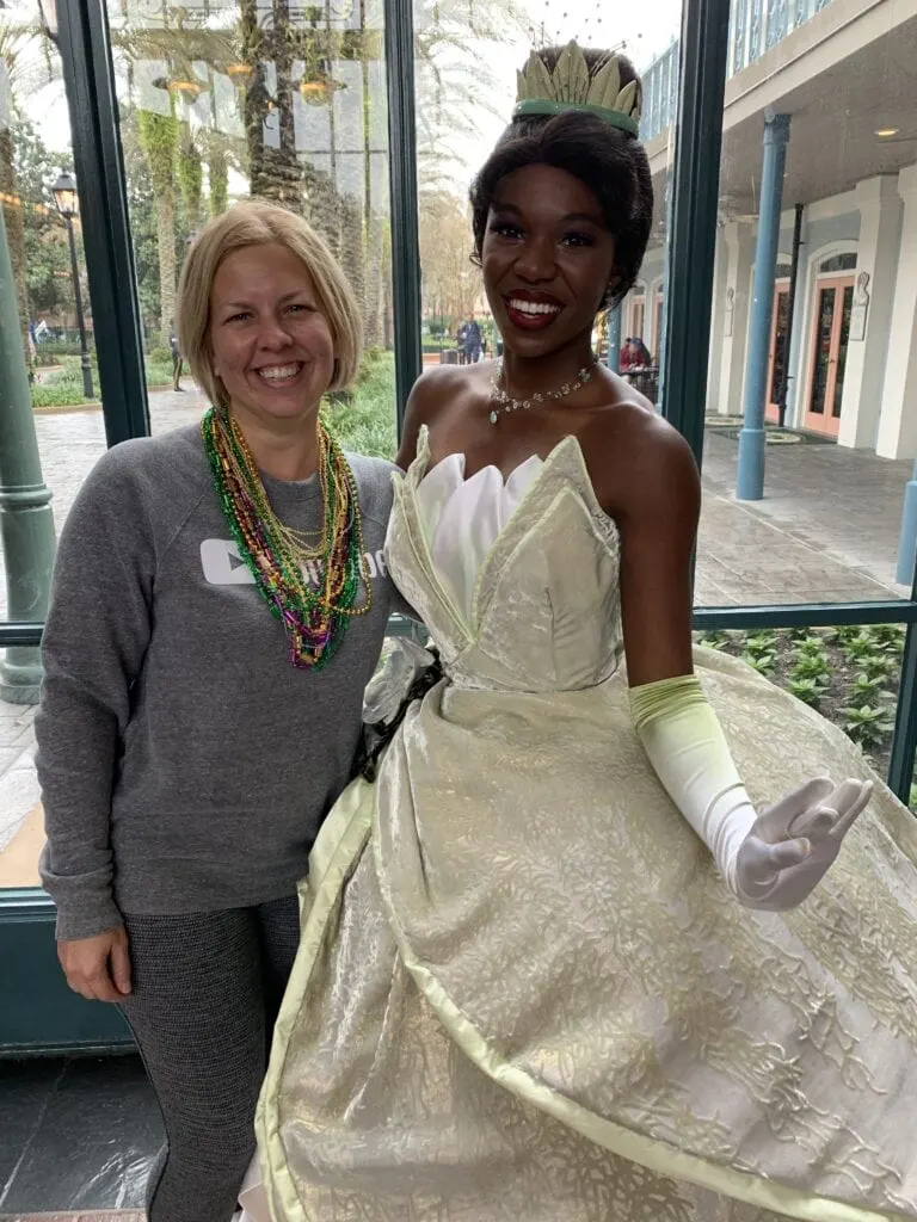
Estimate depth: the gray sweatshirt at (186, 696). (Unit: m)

I'd estimate 1.34 m.

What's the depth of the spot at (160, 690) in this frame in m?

1.35 m from the camera.

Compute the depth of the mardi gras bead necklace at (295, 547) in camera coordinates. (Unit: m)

It's roughly 1.40 m from the lens.

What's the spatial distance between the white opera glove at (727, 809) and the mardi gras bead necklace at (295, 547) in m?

About 0.58 m apart.

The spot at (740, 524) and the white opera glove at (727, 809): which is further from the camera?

I think the spot at (740, 524).

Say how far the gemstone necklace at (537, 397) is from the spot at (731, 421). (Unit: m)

0.63 m or so.

